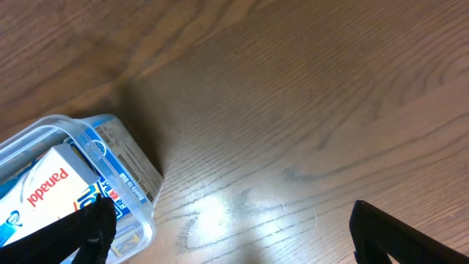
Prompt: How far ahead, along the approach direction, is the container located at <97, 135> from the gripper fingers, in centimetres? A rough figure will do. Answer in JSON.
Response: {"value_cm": 11}

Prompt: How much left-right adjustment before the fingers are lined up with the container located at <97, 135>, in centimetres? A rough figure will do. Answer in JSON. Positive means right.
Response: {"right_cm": -12}

